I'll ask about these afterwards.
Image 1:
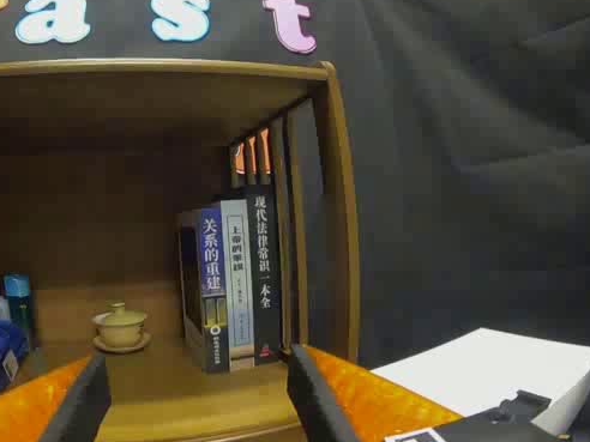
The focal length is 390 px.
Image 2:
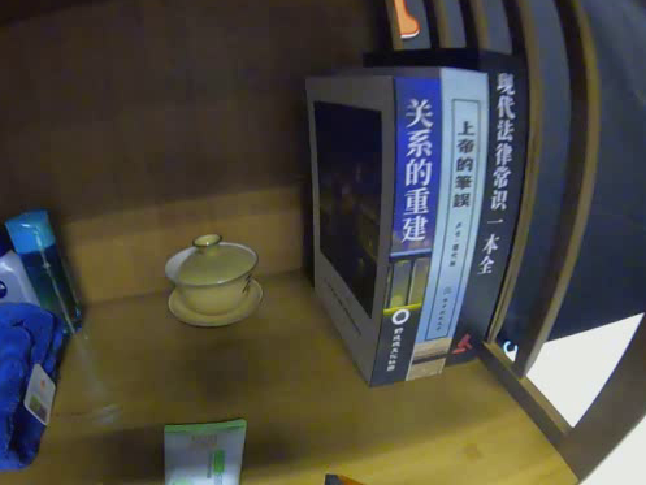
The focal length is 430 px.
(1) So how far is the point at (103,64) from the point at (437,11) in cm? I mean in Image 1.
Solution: 137.4 cm
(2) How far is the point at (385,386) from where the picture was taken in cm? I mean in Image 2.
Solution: 31.8 cm
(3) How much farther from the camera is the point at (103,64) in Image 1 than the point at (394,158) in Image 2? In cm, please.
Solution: 6.0 cm
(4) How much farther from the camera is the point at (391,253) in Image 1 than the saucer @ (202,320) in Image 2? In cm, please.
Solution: 94.5 cm
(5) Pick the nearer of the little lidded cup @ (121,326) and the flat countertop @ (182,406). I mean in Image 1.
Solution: the flat countertop
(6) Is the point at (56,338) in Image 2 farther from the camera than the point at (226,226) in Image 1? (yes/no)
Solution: no
